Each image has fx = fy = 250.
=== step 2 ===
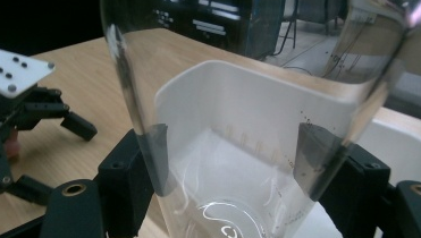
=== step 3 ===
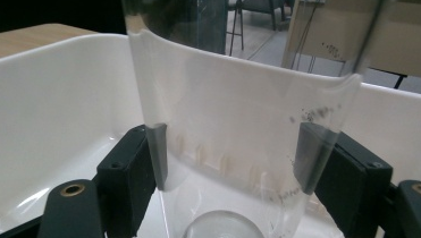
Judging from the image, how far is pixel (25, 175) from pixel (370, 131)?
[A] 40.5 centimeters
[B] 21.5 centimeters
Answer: [B]
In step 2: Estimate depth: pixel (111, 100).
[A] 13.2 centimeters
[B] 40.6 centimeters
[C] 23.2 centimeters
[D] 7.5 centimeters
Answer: [B]
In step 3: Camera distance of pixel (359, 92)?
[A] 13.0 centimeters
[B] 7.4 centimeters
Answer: [A]
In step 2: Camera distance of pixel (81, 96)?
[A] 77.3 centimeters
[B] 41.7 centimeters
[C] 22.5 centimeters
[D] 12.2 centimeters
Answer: [B]
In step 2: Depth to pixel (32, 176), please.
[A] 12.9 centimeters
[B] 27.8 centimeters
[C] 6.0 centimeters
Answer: [B]
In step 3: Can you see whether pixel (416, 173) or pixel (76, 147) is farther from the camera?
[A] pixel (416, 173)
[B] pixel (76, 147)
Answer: [B]
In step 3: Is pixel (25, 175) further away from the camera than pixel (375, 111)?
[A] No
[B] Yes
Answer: [B]
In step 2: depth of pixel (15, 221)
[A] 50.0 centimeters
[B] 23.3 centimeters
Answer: [B]
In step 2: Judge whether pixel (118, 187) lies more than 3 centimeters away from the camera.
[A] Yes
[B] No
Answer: [A]
